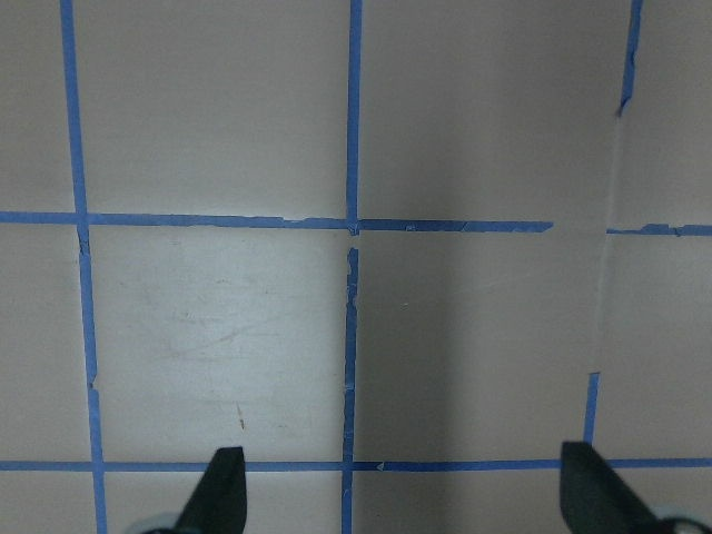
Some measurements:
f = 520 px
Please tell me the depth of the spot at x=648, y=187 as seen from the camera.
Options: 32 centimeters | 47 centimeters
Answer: 47 centimeters
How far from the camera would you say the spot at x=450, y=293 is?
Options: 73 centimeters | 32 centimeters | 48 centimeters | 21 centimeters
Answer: 48 centimeters
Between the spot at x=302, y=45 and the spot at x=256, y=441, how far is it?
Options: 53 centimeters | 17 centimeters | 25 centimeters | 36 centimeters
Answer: 36 centimeters
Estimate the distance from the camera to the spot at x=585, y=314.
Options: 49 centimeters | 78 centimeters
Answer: 49 centimeters
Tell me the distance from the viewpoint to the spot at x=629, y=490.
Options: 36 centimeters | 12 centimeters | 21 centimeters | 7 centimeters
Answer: 12 centimeters
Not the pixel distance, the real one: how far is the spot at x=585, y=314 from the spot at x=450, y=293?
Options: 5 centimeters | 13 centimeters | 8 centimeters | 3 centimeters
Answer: 13 centimeters
